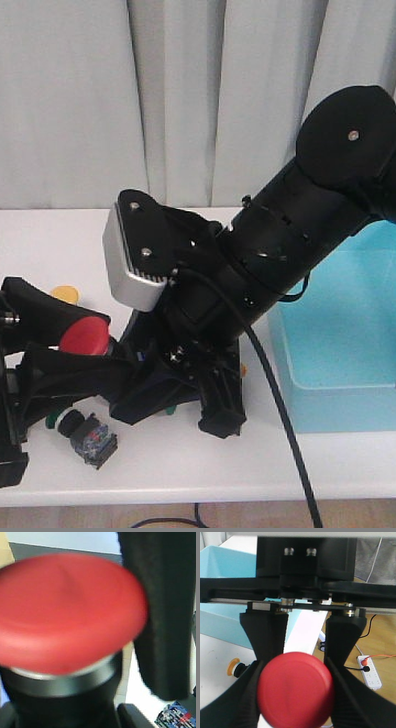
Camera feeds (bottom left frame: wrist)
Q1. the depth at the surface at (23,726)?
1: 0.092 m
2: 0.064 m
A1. 1: 0.092 m

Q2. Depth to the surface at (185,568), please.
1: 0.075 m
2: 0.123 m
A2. 1: 0.075 m

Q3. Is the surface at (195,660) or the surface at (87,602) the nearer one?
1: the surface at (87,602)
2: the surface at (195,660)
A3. 1: the surface at (87,602)

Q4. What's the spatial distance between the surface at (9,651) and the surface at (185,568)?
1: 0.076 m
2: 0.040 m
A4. 2: 0.040 m

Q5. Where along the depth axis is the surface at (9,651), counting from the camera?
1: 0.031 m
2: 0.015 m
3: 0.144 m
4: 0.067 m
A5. 4: 0.067 m

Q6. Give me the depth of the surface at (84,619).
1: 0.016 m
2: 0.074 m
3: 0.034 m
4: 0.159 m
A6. 2: 0.074 m

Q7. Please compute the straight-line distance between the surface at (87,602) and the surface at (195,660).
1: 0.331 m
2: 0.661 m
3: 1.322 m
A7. 1: 0.331 m

